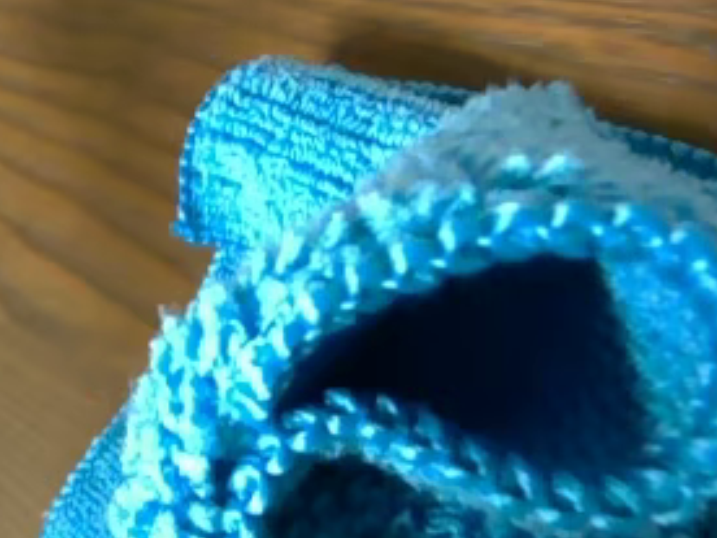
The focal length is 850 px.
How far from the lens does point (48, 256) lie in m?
0.214

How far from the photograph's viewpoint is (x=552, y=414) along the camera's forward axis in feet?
0.278

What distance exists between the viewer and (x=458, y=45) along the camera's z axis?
0.544ft

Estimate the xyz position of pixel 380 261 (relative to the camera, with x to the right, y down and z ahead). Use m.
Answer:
(0.001, -0.001, 0.068)

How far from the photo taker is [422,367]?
8.8 cm

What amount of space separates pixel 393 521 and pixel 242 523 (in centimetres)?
2.2

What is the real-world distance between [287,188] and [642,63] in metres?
0.062

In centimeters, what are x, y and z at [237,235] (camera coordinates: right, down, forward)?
(-2.2, -0.6, 15.2)

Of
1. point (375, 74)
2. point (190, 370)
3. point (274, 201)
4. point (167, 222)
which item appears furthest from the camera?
point (167, 222)

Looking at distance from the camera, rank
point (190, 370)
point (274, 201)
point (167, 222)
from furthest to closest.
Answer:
1. point (167, 222)
2. point (274, 201)
3. point (190, 370)

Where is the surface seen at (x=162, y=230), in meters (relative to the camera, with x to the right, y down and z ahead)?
(-0.047, -0.009, 0.196)

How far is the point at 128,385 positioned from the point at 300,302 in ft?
0.450

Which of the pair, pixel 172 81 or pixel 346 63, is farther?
pixel 172 81

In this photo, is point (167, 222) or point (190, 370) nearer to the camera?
point (190, 370)

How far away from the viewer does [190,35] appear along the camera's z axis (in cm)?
19.9

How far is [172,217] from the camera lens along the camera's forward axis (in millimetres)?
194

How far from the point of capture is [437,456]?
0.249 ft

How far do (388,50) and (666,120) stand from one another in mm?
54

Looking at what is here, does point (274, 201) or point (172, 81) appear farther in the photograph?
point (172, 81)

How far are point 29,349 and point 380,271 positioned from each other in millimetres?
172

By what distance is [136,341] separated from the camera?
0.638 feet

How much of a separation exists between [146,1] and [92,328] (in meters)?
0.084

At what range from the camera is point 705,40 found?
14.5 cm
